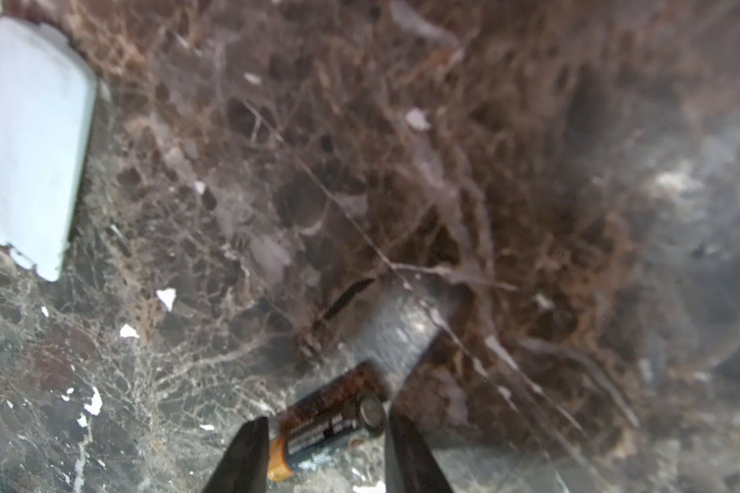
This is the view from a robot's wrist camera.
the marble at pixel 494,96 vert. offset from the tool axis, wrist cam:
7.6 centimetres up
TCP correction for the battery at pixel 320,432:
0.0 centimetres to the left and 0.5 centimetres up
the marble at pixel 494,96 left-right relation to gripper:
Right
